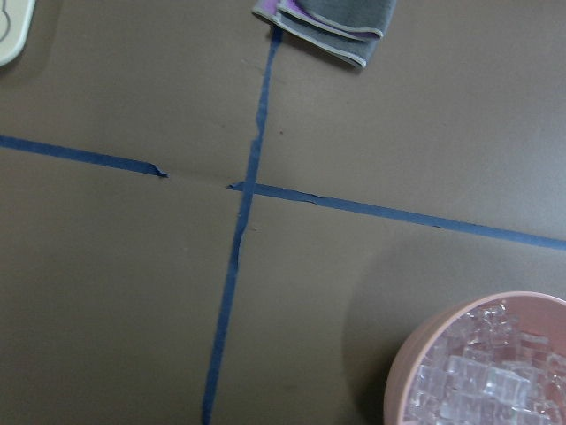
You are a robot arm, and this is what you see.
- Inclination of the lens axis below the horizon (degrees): 79
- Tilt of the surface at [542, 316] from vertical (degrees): 14
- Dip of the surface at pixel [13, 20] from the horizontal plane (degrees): 8
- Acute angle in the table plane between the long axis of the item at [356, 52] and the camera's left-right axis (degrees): 10
